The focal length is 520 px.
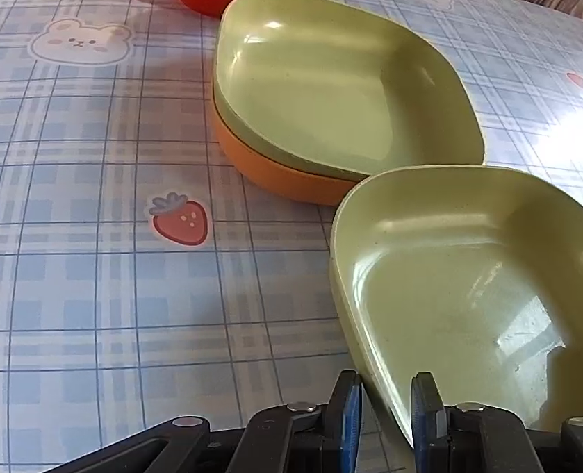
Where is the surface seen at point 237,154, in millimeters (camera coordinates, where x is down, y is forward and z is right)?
(-36, 228, -24)

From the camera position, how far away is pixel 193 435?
8.9 cm

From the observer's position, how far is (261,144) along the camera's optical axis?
0.700 ft

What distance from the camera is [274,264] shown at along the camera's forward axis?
0.221 m

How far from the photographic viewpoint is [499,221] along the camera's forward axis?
0.221m

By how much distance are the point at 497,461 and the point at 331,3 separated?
0.286 m

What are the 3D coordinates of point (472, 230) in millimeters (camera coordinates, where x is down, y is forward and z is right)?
(-3, 218, 79)

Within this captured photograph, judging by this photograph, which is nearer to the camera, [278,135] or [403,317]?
[403,317]

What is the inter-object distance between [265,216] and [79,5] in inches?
8.38

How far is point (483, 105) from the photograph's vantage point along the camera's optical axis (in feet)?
1.136

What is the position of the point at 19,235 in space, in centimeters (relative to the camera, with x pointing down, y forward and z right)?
(-0.1, 19.9, -11.6)

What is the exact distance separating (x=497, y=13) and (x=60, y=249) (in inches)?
18.79

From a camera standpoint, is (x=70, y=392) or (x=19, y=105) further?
(x=19, y=105)

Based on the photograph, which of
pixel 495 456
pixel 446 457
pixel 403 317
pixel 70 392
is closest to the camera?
pixel 495 456

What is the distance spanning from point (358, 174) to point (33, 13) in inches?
9.97

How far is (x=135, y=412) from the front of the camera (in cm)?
16.9

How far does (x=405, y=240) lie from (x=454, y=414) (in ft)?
0.363

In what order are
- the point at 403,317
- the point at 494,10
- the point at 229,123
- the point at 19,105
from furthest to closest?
the point at 494,10
the point at 19,105
the point at 229,123
the point at 403,317

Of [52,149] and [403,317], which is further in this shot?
[52,149]

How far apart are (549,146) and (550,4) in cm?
49.3

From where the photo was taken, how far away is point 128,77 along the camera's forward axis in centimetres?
27.3

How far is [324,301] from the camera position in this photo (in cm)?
21.7

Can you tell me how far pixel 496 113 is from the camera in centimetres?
34.6
